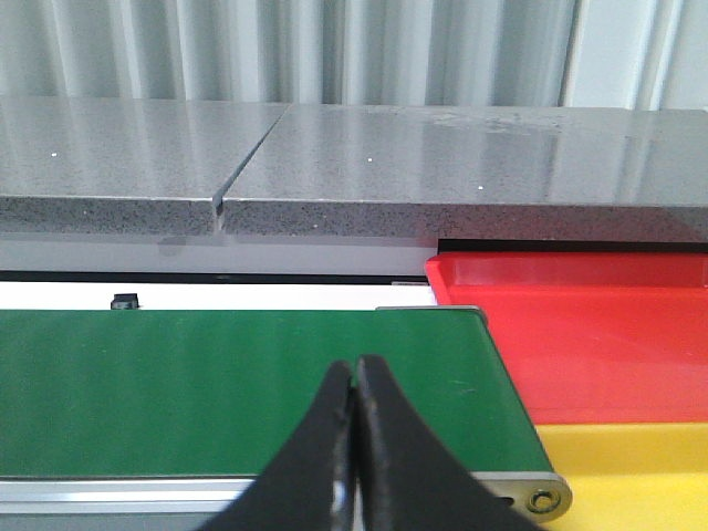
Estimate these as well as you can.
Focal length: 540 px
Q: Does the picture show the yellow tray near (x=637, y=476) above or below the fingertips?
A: below
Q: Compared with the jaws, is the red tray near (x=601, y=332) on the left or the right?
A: right
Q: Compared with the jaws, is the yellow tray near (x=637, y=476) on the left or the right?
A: right
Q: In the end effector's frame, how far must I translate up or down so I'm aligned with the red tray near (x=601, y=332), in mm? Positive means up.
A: -162
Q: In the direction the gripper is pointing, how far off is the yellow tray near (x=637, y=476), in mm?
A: 156
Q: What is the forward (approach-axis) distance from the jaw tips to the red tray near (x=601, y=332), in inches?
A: 12.7
